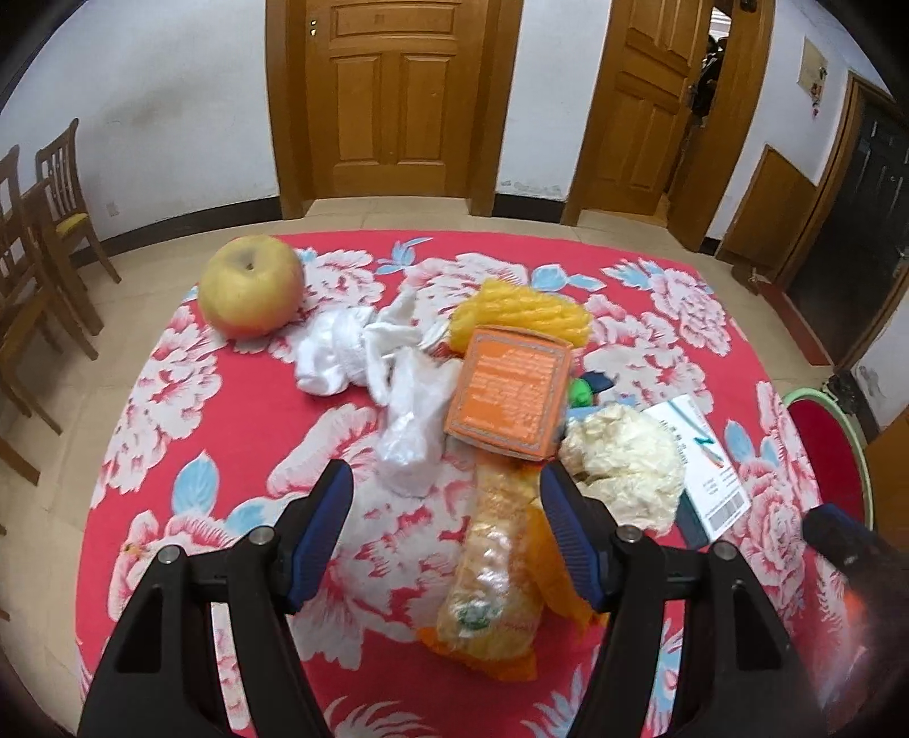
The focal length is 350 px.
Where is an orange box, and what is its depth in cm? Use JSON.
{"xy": [507, 393], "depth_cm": 13.8}
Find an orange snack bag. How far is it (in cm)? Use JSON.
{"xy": [496, 574], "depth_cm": 11.8}
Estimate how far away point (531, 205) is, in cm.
147.3
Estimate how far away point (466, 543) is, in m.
0.128
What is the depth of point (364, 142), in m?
1.338
